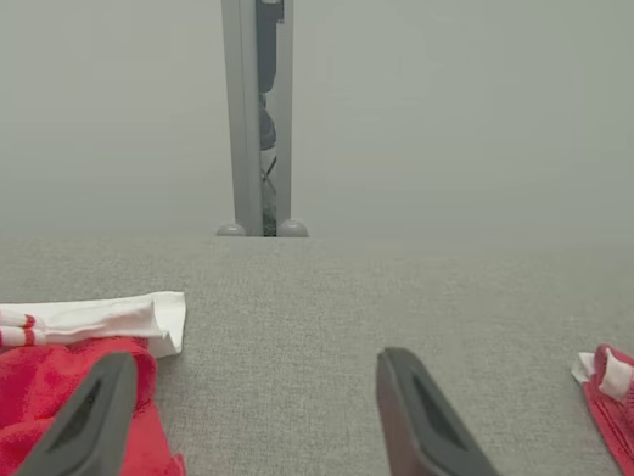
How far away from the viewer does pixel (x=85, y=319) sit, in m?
Approx. 0.225 m
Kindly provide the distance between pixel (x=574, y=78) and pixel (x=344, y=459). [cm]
Approx. 58.3 cm
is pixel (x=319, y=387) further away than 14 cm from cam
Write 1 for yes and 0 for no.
1
